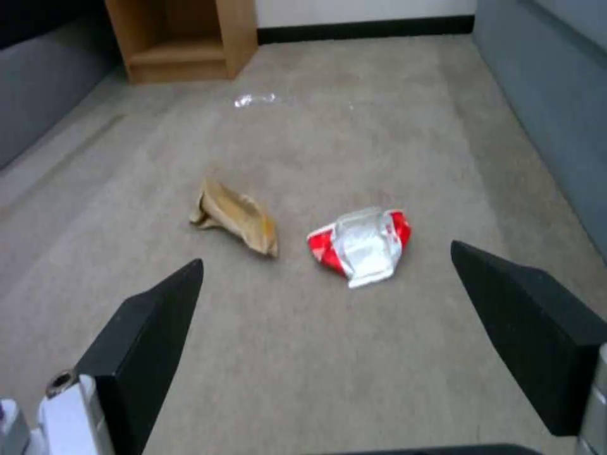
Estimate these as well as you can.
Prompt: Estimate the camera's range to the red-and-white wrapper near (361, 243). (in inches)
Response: roughly 18.1in

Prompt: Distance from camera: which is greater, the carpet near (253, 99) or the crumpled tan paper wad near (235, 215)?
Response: the carpet

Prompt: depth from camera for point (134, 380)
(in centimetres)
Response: roughly 7.9cm

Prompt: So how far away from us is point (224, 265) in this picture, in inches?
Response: roughly 19.6in

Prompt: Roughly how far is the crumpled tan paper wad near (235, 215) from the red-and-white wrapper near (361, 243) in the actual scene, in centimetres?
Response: roughly 20.5cm

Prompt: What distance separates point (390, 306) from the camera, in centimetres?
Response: roughly 42.1cm

